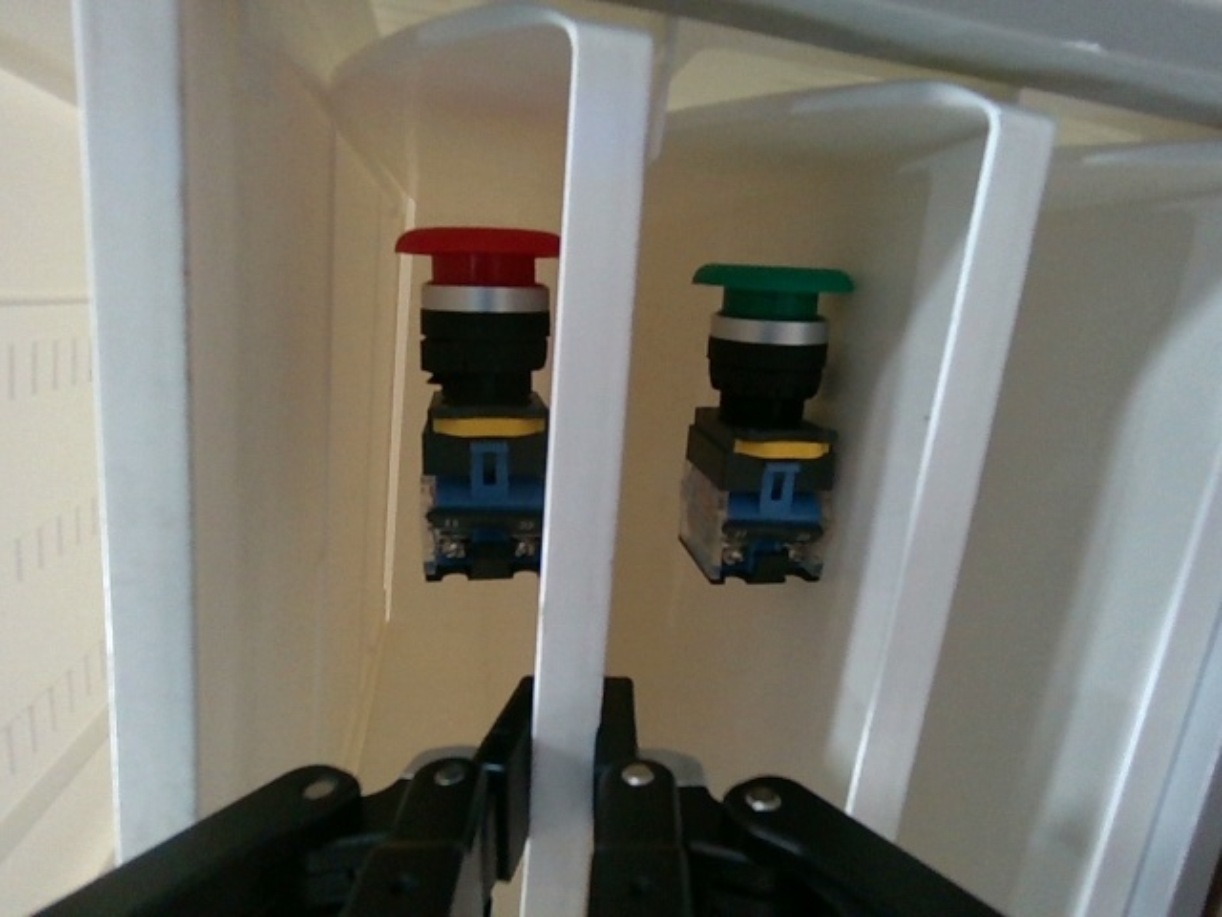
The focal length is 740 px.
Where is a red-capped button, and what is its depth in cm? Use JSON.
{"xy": [472, 256], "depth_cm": 16.1}
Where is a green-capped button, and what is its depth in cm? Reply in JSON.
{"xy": [774, 295], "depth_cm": 17.4}
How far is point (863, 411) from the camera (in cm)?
16.6
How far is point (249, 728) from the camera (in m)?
0.14
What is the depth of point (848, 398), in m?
0.17
